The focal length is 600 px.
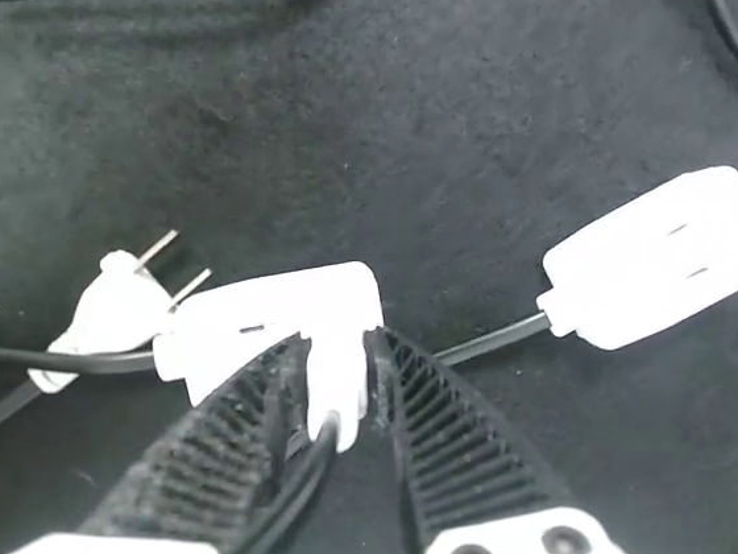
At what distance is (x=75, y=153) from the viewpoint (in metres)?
0.16

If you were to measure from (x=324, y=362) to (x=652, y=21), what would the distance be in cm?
12.8

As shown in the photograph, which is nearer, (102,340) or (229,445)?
(229,445)

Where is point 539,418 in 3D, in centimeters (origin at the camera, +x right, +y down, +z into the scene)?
(4.7, 3.9, 16.6)

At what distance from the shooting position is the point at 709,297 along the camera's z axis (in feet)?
0.48

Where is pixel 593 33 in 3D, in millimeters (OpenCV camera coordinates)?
(60, -65, 160)

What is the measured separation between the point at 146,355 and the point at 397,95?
3.64 inches

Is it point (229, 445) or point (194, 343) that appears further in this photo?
point (194, 343)

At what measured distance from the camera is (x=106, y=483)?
0.16 metres

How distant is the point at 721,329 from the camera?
167mm

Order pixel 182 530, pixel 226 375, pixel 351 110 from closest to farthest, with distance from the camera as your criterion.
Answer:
pixel 182 530 < pixel 226 375 < pixel 351 110

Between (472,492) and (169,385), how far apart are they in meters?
0.10

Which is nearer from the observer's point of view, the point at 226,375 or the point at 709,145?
the point at 226,375

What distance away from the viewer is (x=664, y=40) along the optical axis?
16.1 centimetres

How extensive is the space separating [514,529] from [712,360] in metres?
0.12

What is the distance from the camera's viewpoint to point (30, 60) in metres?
0.15

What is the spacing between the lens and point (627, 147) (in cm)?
16.2

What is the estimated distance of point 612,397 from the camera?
0.17 m

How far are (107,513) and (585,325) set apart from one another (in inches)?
4.45

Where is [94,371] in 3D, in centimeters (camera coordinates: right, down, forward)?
(-6.9, 2.4, 15.2)

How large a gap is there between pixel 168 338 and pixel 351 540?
0.245ft

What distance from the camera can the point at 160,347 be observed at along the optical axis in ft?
0.49

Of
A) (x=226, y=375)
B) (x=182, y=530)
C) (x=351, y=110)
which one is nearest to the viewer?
(x=182, y=530)
